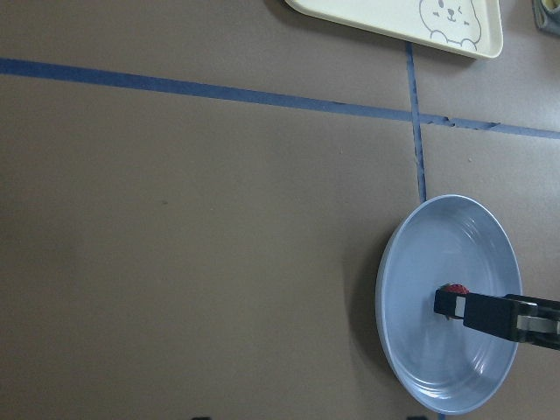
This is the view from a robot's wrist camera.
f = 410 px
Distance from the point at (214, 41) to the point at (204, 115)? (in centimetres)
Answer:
5.9 cm.
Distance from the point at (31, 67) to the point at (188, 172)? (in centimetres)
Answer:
11.2 cm.
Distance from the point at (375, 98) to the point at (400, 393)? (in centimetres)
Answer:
27.0 cm.
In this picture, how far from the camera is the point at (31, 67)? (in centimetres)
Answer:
24.5 cm.
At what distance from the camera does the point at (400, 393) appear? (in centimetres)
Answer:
36.3 cm.
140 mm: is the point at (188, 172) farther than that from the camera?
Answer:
Yes.
